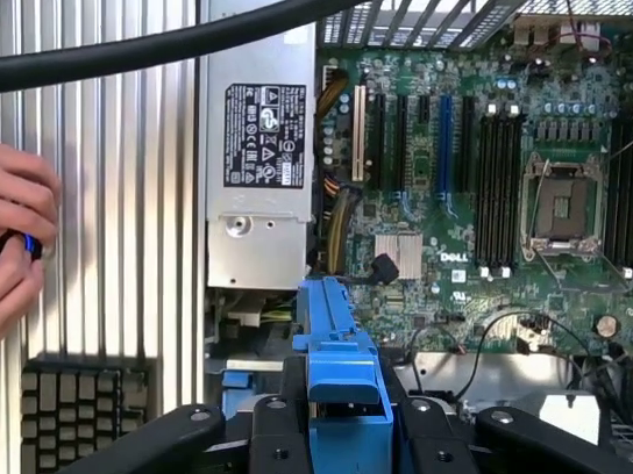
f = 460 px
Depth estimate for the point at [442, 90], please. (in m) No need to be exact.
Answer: 0.44
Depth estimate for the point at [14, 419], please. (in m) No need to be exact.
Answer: 0.46
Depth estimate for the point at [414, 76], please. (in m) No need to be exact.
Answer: 0.44
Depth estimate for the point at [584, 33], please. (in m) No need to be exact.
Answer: 0.41
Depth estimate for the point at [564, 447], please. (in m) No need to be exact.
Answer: 0.09
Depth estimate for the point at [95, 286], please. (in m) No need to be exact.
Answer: 0.46
